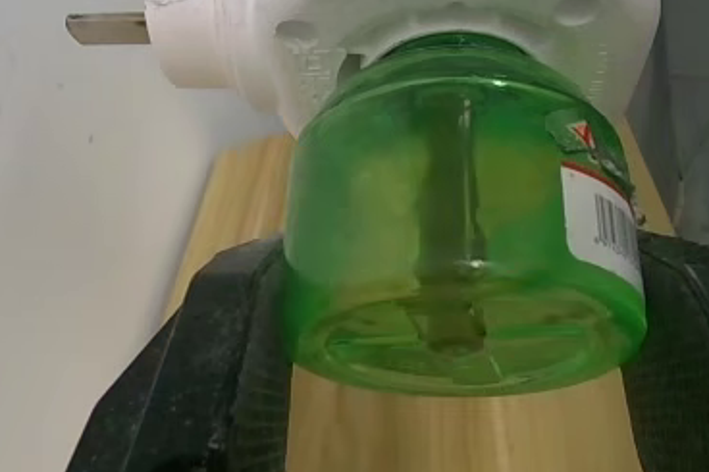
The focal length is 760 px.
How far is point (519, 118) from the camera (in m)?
0.080
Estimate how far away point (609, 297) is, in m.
0.076
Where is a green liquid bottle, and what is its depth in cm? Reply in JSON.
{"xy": [461, 255], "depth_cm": 7.3}
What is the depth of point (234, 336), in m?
0.073
